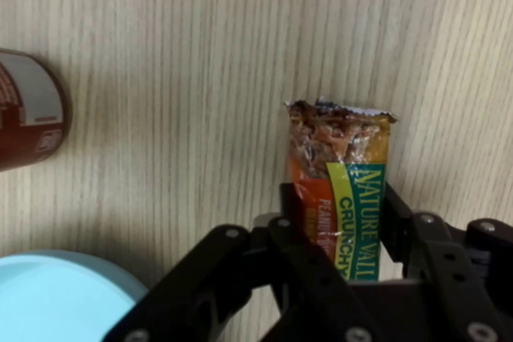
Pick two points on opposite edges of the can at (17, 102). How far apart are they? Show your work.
Physical size ≈ 5.1 cm
Edge pixels: (17, 52), (17, 167)
Size in pixels = 167 - 52 = 115 px
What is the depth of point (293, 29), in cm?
16.1
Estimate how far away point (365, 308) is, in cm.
8.5
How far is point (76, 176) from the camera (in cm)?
18.3
